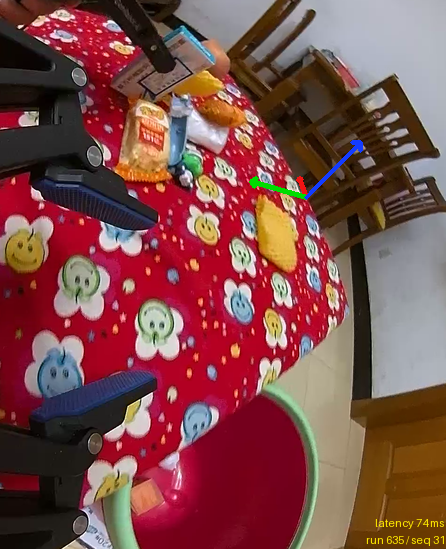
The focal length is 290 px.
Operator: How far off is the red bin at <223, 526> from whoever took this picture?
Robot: roughly 26.9 cm
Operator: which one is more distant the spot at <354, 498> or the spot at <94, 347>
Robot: the spot at <354, 498>
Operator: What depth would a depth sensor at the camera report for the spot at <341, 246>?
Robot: roughly 180.7 cm
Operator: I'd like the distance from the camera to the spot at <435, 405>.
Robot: roughly 109.0 cm
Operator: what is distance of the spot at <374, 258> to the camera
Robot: roughly 200.9 cm
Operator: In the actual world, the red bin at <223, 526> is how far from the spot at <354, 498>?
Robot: roughly 147.2 cm
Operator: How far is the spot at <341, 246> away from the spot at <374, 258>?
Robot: roughly 42.8 cm
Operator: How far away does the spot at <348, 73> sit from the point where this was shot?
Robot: roughly 115.7 cm
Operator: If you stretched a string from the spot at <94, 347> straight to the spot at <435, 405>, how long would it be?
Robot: roughly 162.8 cm
